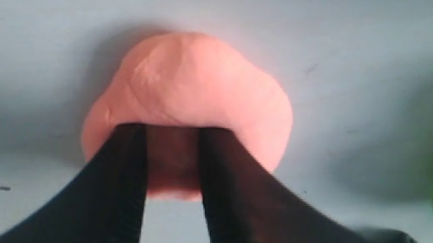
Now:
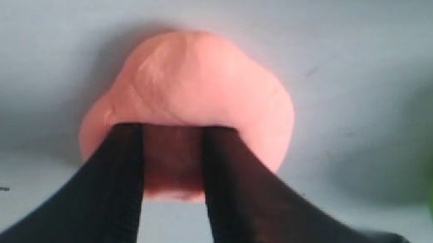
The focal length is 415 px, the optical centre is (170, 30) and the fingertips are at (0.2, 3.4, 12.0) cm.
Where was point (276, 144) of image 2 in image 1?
[273, 145]
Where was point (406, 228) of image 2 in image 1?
[409, 225]
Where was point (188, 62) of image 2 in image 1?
[185, 64]
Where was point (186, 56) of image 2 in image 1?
[182, 58]
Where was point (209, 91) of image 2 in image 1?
[206, 93]
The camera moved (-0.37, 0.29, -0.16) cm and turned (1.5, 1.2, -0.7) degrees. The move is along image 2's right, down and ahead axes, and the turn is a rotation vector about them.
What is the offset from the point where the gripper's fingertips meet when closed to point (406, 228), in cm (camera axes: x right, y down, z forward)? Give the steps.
Match in image 1: (409, 225)
Lens distortion: small
Without the rotation = (409, 225) rotated by (-1.5, -1.2, 0.7) degrees = (398, 239)
Parallax in y = 239 − 228 = 11 px
Pixels from centre = 239 − 30 = 209 px
Depth = (focal length × move down − pixels from centre × move ahead) ÷ parallax = (415 × 0.29 − 209 × (-0.16)) ÷ 11 = (120.35 − (-33.44)) ÷ 11 = 153.79 ÷ 11 = 14.0 cm
Right of the camera = (x − centre x) × depth ÷ focal length = (406 − 170) × 14.0 ÷ 415 = 8.0 cm
Down from the camera = (y − centre y) × depth ÷ focal length = (228 − 30) × 14.0 ÷ 415 = 6.7 cm
From the fingertips = (right, down, depth) − fingertips = (8.0, 6.7, 14.0) − (0.2, 3.4, 12.0) = (7.8, 3.3, 2.0) cm
If I closed now, would that point be between the fingertips? no
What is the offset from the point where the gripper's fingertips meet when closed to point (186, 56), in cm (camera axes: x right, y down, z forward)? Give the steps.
Match in image 1: (182, 58)
Lens distortion: small
Without the rotation = (182, 58) rotated by (-1.5, -1.2, 0.7) degrees = (173, 69)
Parallax in x = 173 − 186 = -13 px
Pixels from centre = 173 − 170 = 3 px
Depth = (focal length × move right − pixels from centre × move ahead) ÷ parallax = (415 × (-0.37) − 3 × (-0.16)) ÷ (-13) = (-153.55 − (-0.48)) ÷ (-13) = -153.07 ÷ (-13) = 11.8 cm
Right of the camera = (x − centre x) × depth ÷ focal length = (186 − 170) × 11.8 ÷ 415 = 0.5 cm
Down from the camera = (y − centre y) × depth ÷ focal length = (56 − 30) × 11.8 ÷ 415 = 0.7 cm
From the fingertips = (right, down, depth) − fingertips = (0.5, 0.7, 11.8) − (0.2, 3.4, 12.0) = (0.3, -2.7, -0.2) cm
If I closed now, would that point be between the fingertips? no
